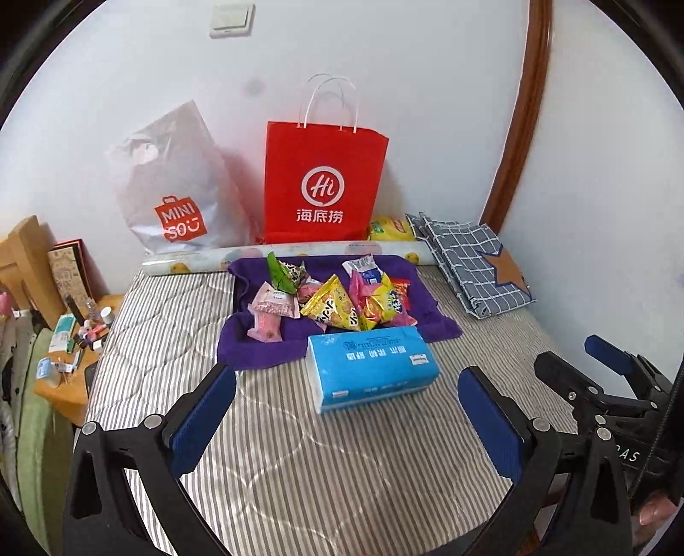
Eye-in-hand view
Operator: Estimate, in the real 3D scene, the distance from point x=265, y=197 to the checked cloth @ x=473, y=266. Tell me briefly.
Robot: The straight-line distance between point x=265, y=197 and the checked cloth @ x=473, y=266 is 49.8 cm.
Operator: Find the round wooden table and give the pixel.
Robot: This image doesn't seem to have a round wooden table in it.
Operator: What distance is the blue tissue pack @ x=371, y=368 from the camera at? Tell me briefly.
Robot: The distance from the camera to the blue tissue pack @ x=371, y=368 is 30.0 cm.
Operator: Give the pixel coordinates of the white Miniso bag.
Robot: x=175, y=188
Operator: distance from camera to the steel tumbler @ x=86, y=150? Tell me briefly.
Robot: I can't find the steel tumbler in this picture.
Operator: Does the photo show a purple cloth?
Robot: yes
